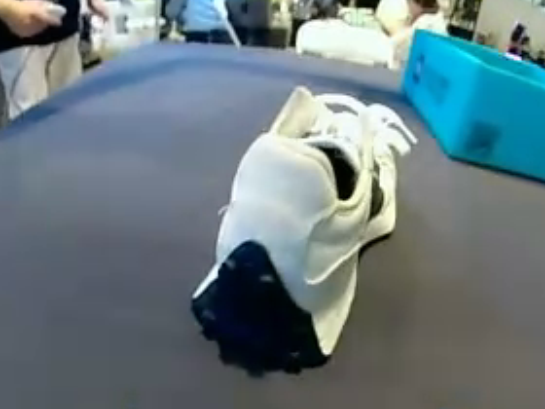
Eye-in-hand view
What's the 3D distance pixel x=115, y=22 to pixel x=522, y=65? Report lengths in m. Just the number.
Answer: 4.405
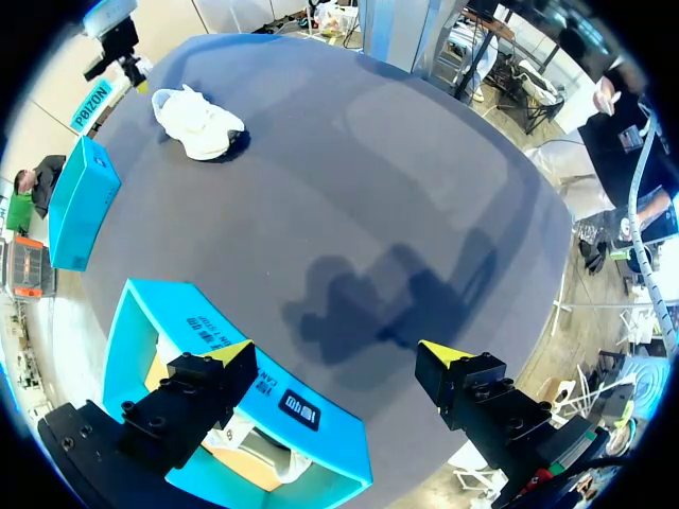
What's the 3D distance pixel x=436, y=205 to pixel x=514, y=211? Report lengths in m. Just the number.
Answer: 0.181
